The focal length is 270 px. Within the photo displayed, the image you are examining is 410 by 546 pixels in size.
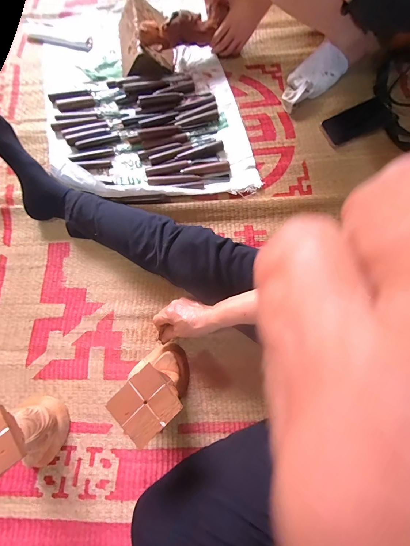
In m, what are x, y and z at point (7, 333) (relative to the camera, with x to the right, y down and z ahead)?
(-0.408, 0.124, 0.556)

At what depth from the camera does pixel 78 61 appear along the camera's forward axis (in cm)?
70.7

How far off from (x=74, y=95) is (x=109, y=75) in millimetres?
104

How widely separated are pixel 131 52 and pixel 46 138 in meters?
0.30

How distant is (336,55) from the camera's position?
2.072 ft

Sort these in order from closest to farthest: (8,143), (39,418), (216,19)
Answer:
(39,418)
(8,143)
(216,19)

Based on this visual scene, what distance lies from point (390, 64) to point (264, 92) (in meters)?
0.34

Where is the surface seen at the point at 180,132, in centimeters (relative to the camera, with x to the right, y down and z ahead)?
(-5.8, -33.7, 64.5)

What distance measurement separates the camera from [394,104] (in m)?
0.64

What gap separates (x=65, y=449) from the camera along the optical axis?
49.7 centimetres

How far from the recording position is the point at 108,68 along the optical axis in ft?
2.30

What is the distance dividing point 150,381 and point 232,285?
20.0 cm

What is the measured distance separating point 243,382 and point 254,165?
1.569ft

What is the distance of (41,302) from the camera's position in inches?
22.56

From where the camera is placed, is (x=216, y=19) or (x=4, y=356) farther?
(x=216, y=19)

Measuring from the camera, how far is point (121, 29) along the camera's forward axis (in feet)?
2.32

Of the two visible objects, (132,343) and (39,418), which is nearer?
(39,418)

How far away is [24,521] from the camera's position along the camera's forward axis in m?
0.47

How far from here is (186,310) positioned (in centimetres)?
47.7

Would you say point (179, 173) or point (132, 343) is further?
point (179, 173)

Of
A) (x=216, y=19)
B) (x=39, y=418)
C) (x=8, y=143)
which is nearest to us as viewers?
(x=39, y=418)

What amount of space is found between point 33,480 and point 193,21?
99.9 cm

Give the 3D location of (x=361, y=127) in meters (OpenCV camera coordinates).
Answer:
(0.381, -0.352, 0.653)
